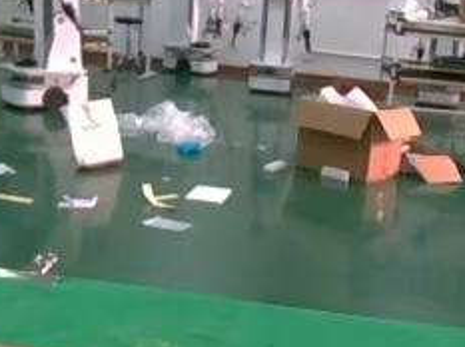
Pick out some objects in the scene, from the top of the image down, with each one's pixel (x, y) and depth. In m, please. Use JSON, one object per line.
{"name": "clear plastic bag", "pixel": [168, 122], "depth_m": 5.181}
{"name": "open brown cardboard box", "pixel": [360, 142], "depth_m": 4.452}

